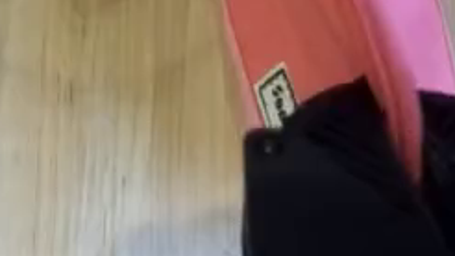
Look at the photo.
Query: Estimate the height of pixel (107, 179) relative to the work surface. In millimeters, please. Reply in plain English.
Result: Pixel (107, 179) is 0 millimetres above the work surface.
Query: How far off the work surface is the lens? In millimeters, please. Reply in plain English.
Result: The lens's height over the work surface is 295 millimetres.
